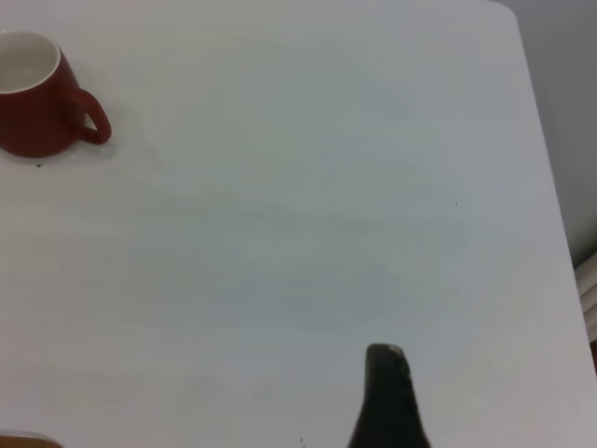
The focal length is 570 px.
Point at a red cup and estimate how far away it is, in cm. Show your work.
Location: (44, 106)
Edges: (55, 43), (55, 153)
Apparent span = 153 - 43 = 110 px
Real span ≈ 10.3 cm
Depth = focal length · real span / apparent span = 570 · 10.3 / 110 = 53.4 cm
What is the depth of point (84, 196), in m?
0.54
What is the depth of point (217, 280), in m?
0.51
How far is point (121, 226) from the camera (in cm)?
52.5
